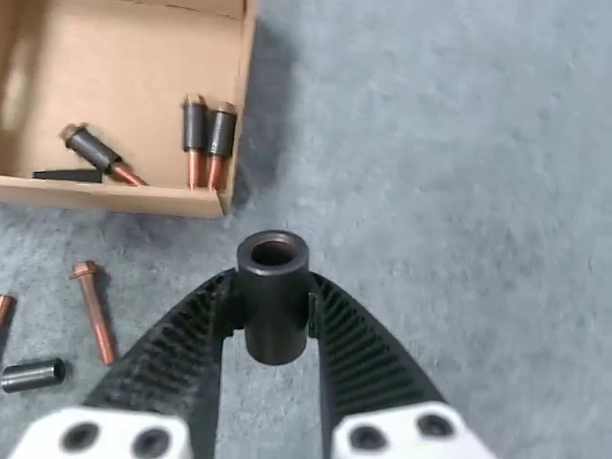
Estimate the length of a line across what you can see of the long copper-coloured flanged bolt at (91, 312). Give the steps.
Physical size ≈ 7.1 cm
Opposite edges: (81, 262), (101, 359)
Size in pixels = sqrt((101 - 81)^2 + (359 - 262)^2) = 99 px
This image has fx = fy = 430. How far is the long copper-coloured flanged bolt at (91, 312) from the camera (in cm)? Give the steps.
Distance from the camera = focal length * physical size / size in pixels = 430 * 7.1 / 99 = 30.8 cm
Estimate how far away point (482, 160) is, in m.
0.357
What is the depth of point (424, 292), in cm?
33.6
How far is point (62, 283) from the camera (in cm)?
32.0
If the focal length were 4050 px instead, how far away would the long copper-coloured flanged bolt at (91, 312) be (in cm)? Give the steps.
Distance from the camera = focal length * physical size / size in pixels = 4050 * 7.1 / 99 = 290.5 cm
